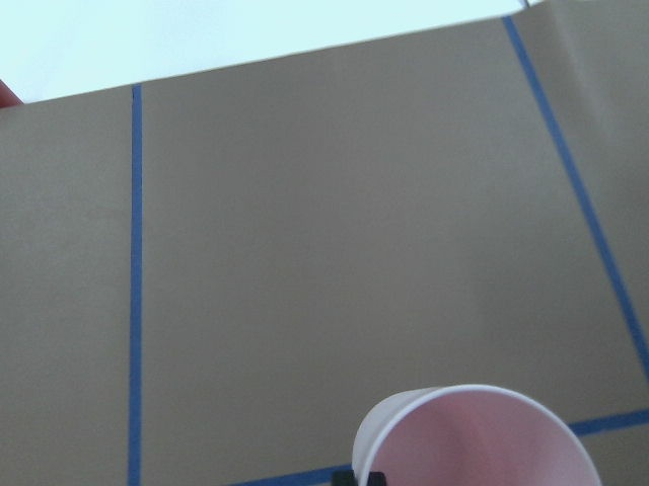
So how far is the point at [420, 77] from the point at [50, 356], in metres? Just the number. 0.440
Compare the depth of the point at [580, 75] and the point at [50, 356]; which is closer to the camera? point at [50, 356]
Work out how far the point at [365, 139] is from the point at [65, 468]. Measure in metres. Just the number. 0.382
Find the distance between the point at [133, 49] and the camera. Measure in metres. Just the number. 0.672
